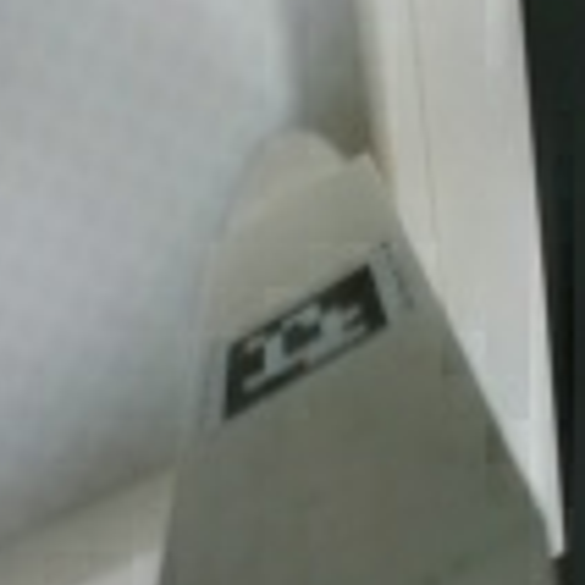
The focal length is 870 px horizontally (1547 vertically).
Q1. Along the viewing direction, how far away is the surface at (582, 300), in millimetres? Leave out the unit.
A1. 211

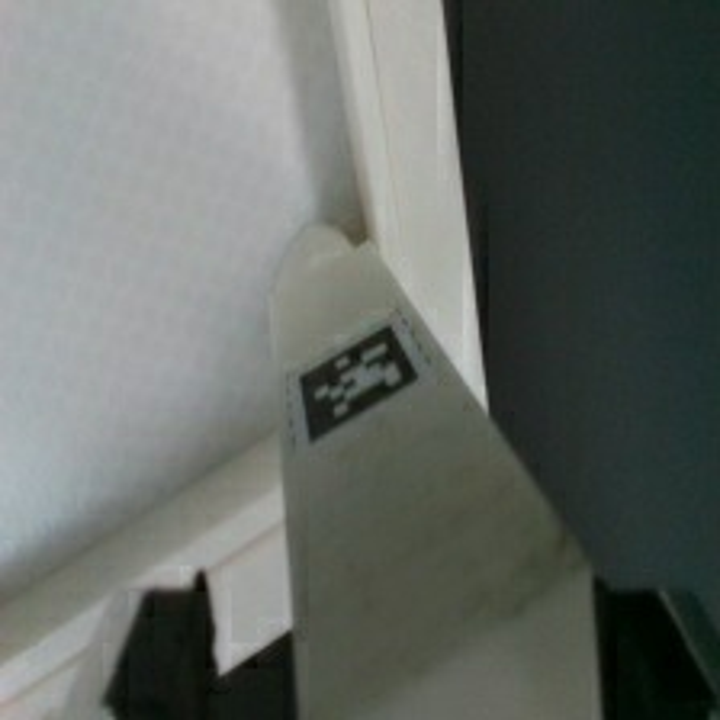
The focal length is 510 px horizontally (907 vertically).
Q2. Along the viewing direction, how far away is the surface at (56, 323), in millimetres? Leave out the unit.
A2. 160

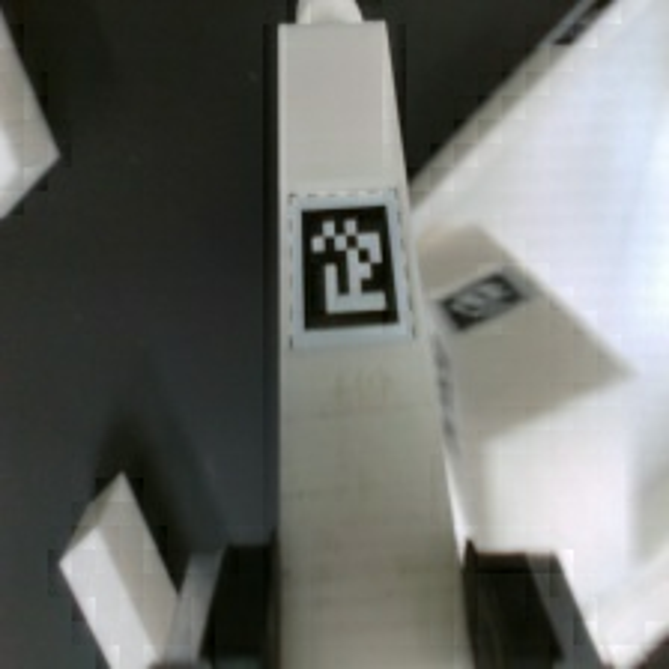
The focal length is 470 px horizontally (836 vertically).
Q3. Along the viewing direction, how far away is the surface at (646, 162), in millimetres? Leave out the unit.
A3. 219

